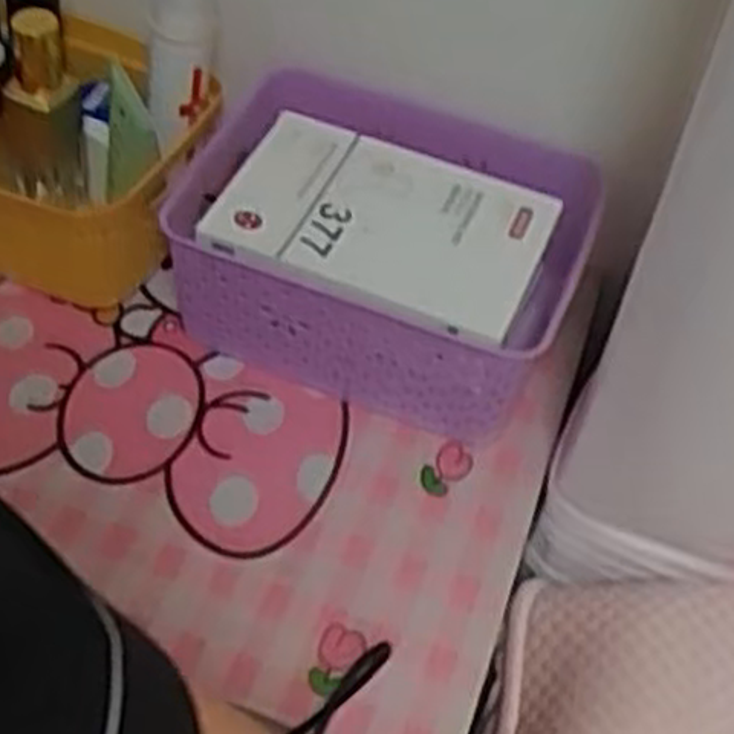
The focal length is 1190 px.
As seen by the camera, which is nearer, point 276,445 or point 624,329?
point 624,329

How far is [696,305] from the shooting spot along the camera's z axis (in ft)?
2.042

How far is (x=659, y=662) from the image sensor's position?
2.108ft

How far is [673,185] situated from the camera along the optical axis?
585 mm

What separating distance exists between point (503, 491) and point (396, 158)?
21.8cm

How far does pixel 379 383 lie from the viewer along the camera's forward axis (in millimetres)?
730

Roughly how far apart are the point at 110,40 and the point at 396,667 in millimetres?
457

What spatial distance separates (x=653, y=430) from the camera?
67.6cm

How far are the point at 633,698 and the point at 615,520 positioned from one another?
11.7 centimetres

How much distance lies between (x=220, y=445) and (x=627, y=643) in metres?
0.260

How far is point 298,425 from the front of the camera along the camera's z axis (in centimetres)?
74.5

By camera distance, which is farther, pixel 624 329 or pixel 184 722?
pixel 624 329

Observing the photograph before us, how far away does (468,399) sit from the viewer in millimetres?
712

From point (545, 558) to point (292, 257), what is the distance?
0.247 m

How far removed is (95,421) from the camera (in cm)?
73.2

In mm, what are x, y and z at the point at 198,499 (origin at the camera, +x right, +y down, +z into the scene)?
(-100, 78, 705)

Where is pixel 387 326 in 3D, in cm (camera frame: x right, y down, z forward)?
(1.2, -2.3, 68.5)

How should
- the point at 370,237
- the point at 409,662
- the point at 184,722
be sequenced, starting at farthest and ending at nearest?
the point at 370,237, the point at 409,662, the point at 184,722

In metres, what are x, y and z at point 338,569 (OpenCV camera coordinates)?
(-0.016, 0.114, 0.680)

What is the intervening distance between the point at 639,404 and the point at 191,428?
26.7 cm

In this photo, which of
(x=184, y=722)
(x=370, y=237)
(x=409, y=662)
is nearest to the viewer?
(x=184, y=722)

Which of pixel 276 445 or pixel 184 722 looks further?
pixel 276 445

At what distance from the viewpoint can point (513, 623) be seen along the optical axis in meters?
0.694
